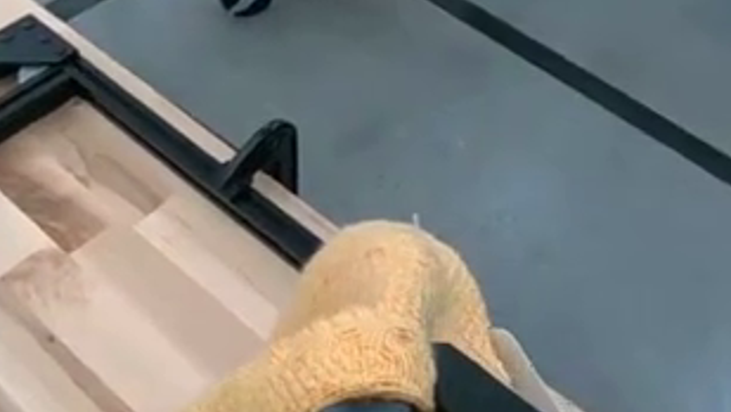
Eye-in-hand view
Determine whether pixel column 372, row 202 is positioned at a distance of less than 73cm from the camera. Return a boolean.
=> false
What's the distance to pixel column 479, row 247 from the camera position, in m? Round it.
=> approximately 1.49m
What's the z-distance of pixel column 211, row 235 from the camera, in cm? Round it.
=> approximately 53cm
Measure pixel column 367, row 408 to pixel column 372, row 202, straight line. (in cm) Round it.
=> approximately 145cm
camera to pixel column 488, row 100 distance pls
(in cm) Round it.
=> approximately 173cm
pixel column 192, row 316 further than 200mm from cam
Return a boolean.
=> true
